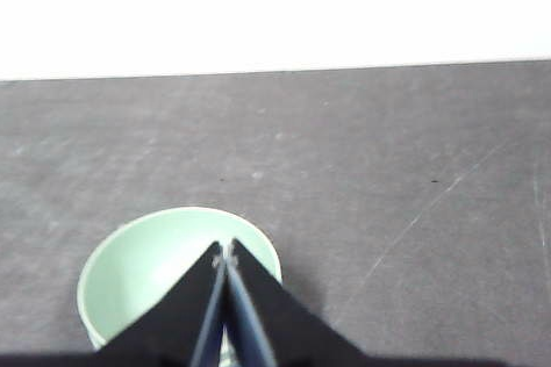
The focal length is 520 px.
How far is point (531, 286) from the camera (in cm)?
41.2
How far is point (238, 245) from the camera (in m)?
0.128
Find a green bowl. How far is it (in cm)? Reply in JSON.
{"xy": [136, 265], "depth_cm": 42.9}
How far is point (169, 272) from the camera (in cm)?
44.3
